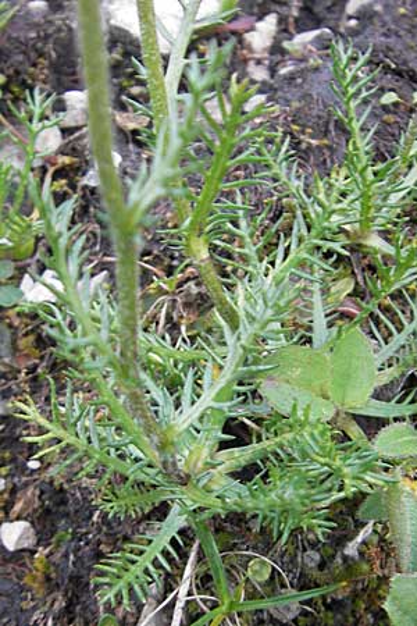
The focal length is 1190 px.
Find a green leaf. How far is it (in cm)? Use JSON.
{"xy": [352, 370], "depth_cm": 28.2}
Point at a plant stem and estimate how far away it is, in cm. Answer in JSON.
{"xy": [213, 561], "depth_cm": 27.8}
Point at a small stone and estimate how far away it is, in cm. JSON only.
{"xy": [260, 47], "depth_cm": 41.2}
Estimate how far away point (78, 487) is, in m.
0.32
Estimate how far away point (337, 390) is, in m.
0.28
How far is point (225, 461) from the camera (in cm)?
27.7
